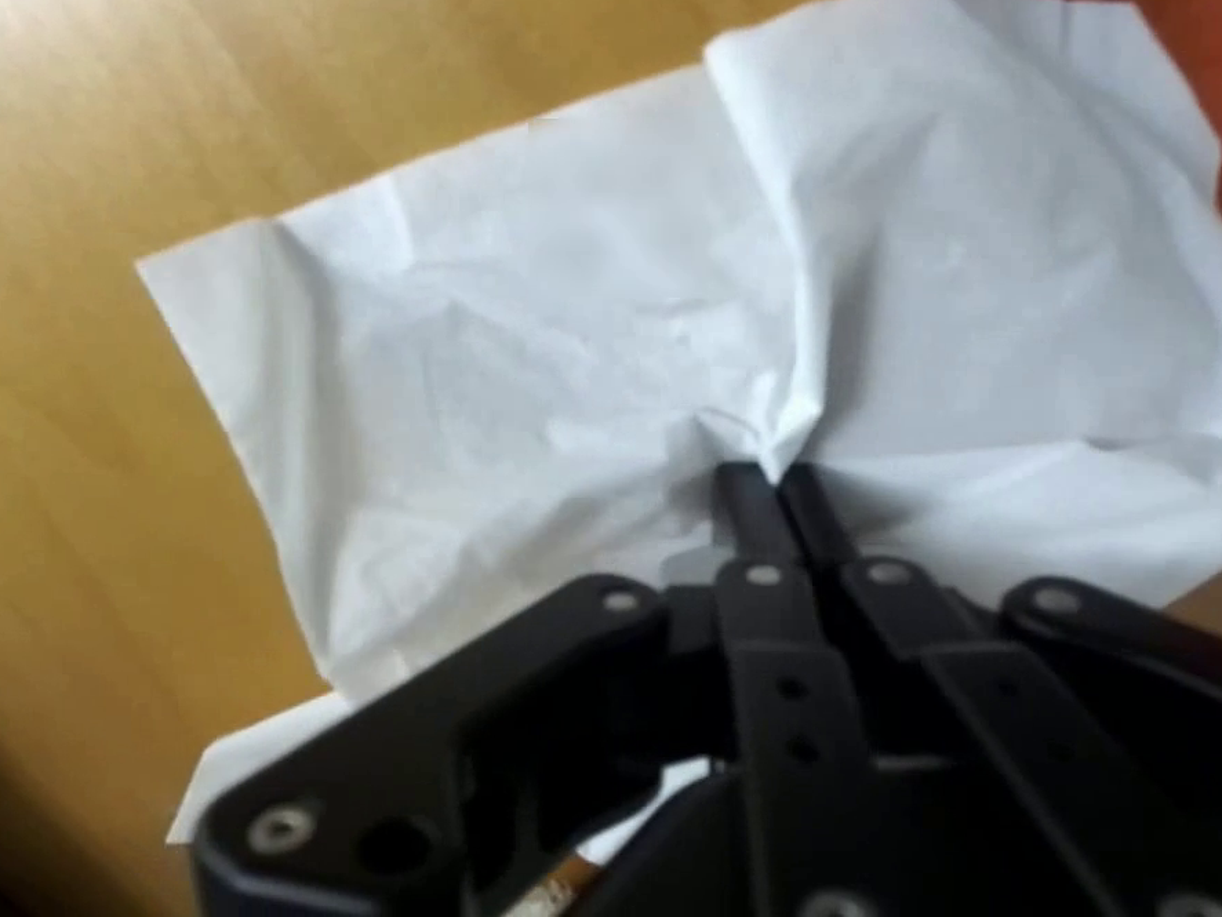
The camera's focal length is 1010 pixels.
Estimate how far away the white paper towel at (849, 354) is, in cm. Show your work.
True span ≈ 15.3 cm
Edge pixels: (283, 571), (1215, 215)
Span in pixels = √((1215 - 283)² + (571 - 215)²) = 998 px
Depth = focal length · true span / span in pixels = 1010 · 15.3 / 998 = 15.5 cm
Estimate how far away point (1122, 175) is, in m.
0.145
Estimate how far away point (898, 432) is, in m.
0.156
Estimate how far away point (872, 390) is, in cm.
15.4
